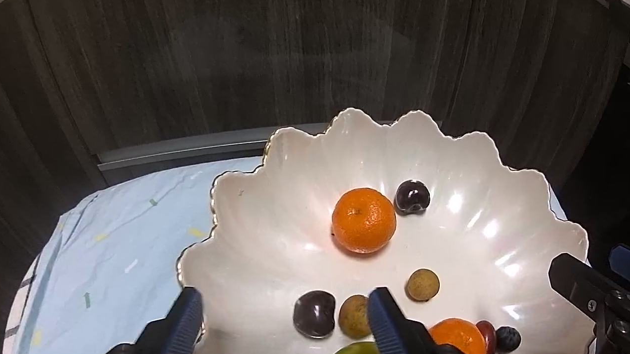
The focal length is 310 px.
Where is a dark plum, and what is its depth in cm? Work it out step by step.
Location: (411, 197)
Edge pixels: (409, 180), (414, 213)
Size in pixels = sqrt((414 - 409)^2 + (213 - 180)^2) = 33 px
True size: about 2.7 cm
Distance = focal length * true size / size in pixels = 310 * 2.7 / 33 = 25.4 cm
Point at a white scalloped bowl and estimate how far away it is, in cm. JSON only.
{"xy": [488, 233], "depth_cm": 21.8}
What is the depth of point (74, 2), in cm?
24.3
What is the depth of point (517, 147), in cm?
47.1
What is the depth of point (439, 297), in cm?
20.0
